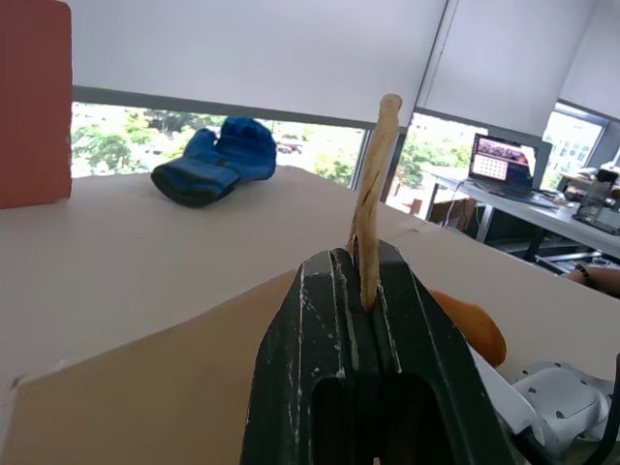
### Is the surface at <482, 344> nearer than 200 millimeters to the camera or not?
No.

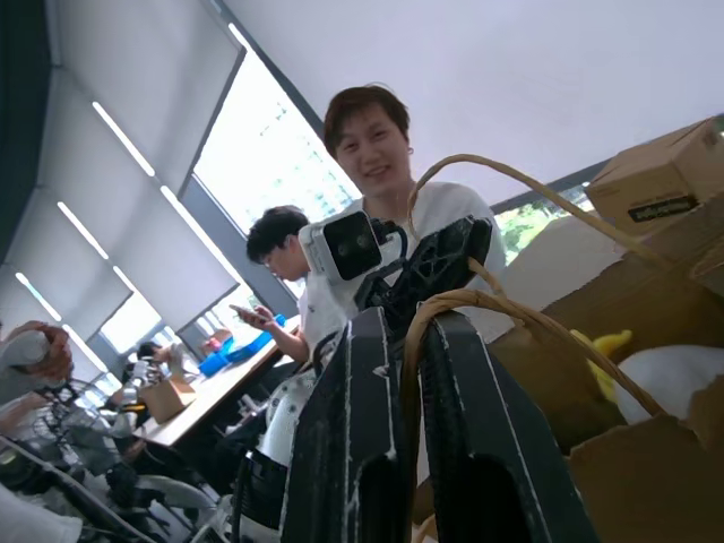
### Is the surface at <259, 456> nearer than 800 millimeters to the camera or not?
Yes.

